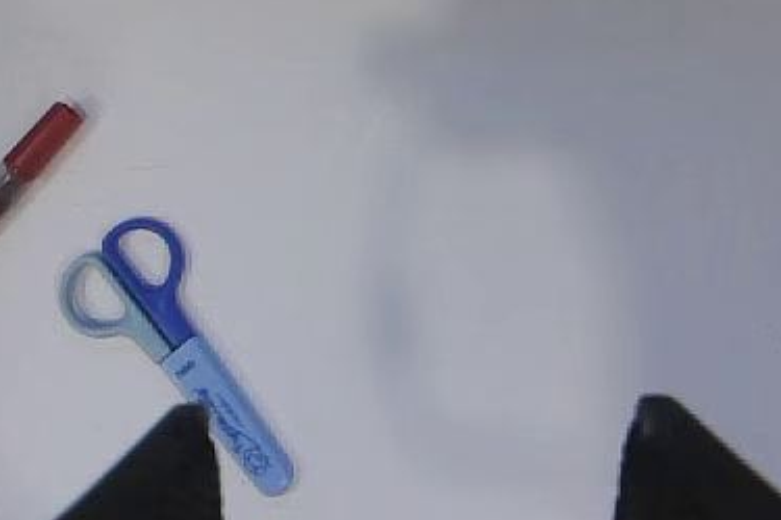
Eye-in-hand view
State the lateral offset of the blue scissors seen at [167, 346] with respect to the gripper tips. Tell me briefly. 9.1 centimeters left, more or less.
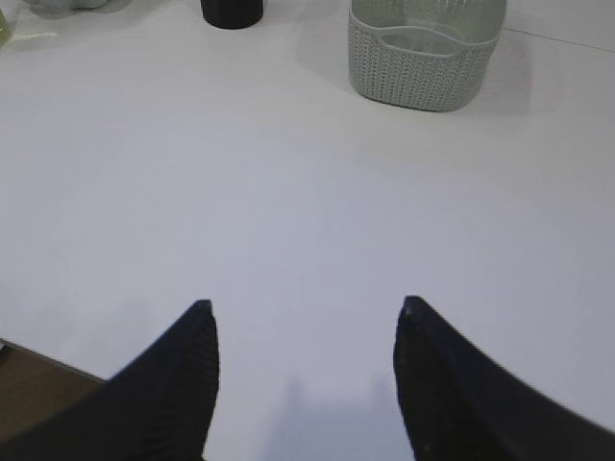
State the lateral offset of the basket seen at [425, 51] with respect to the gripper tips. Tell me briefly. 12.2 centimeters right, more or less.
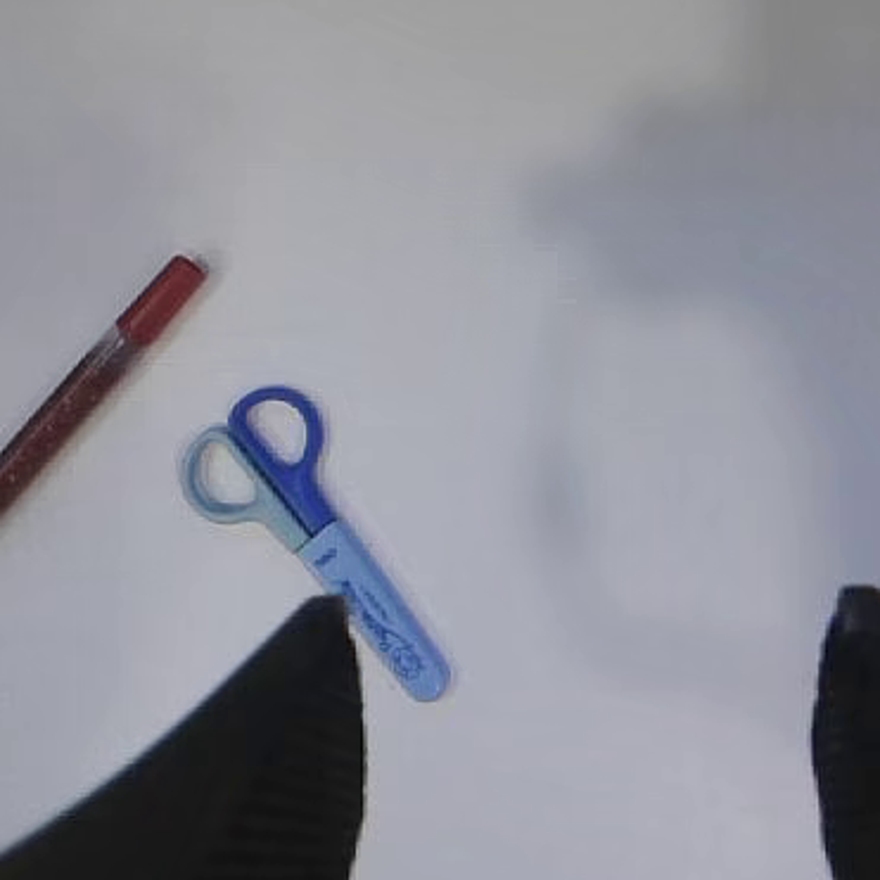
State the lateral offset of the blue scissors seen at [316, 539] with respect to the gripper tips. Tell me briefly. 8.6 centimeters left, more or less.
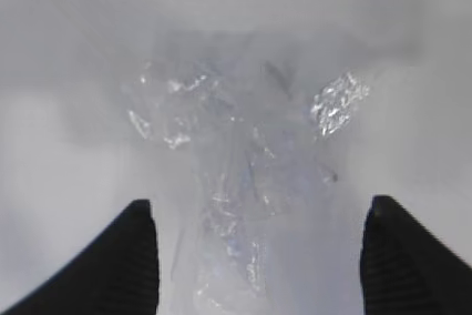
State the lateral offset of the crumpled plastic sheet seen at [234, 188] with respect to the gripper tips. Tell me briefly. 0.8 centimeters left, more or less.
